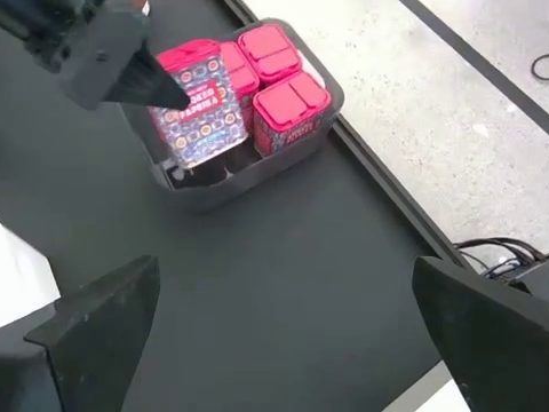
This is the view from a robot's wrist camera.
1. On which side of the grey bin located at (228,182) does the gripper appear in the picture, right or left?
right
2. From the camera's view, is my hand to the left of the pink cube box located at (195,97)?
nope
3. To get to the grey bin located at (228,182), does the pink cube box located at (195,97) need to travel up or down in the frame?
down
